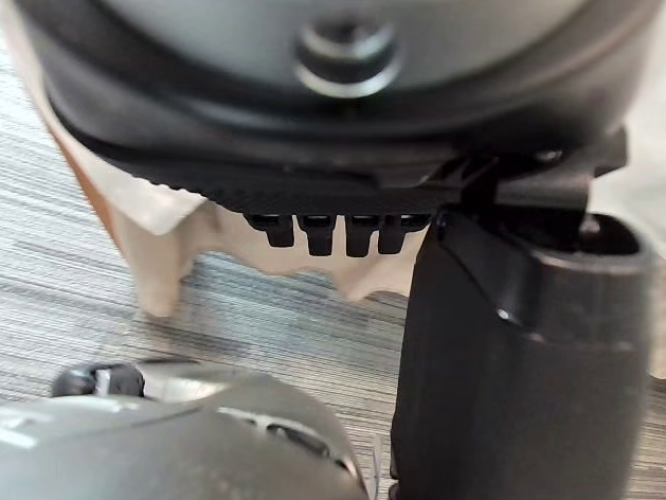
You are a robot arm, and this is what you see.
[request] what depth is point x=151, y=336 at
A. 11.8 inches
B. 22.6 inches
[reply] B
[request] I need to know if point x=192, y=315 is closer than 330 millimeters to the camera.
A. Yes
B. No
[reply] B
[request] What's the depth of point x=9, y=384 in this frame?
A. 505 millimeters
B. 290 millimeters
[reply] A
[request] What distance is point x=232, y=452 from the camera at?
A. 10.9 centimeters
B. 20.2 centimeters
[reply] A
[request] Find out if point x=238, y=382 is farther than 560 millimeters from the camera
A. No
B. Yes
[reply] A
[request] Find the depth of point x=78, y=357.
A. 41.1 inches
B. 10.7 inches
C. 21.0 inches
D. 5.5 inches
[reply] C
